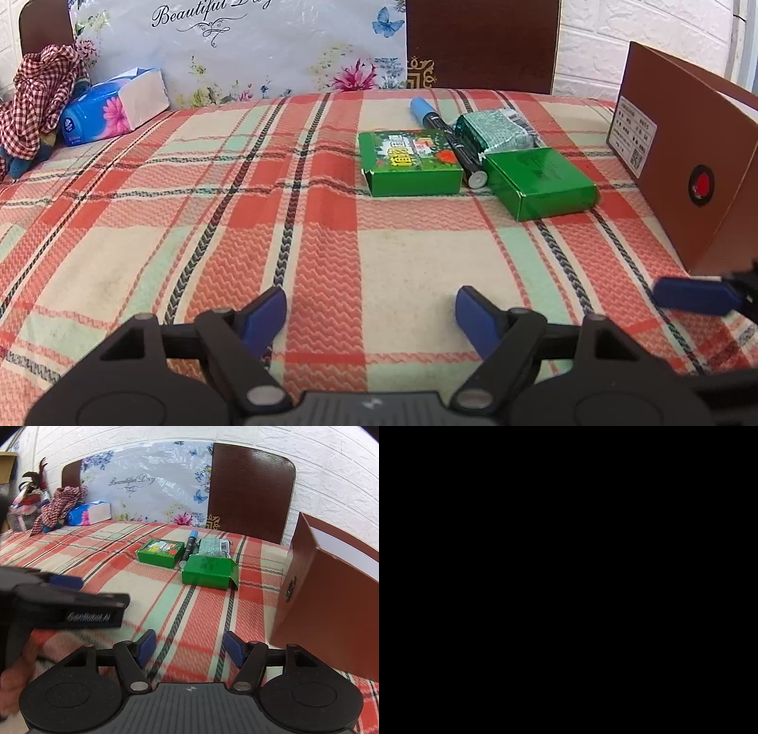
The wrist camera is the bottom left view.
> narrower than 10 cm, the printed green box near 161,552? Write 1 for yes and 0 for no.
1
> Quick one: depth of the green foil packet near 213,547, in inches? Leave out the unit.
10.6
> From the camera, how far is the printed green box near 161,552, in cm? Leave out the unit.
25.5
